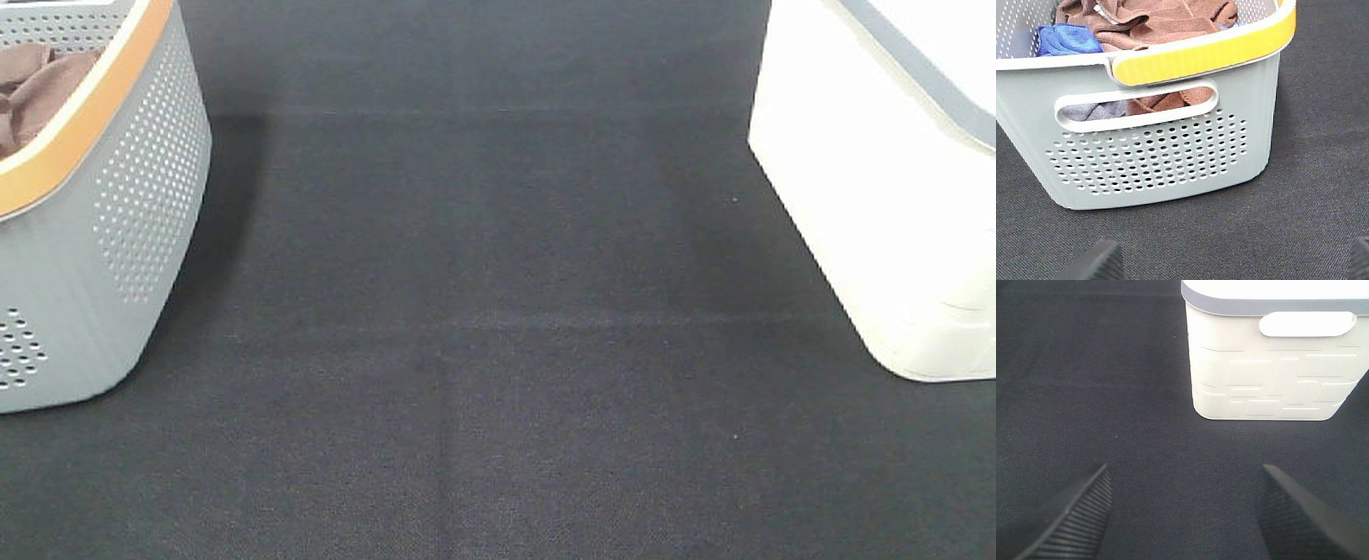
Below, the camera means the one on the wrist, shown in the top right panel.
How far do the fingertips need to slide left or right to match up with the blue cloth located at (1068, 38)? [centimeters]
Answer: left: 18.2 centimeters
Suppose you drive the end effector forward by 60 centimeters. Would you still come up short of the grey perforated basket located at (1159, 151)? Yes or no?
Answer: no
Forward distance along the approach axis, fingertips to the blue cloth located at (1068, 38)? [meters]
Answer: 0.402 meters
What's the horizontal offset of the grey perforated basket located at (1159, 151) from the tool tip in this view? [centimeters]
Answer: left: 6.1 centimeters
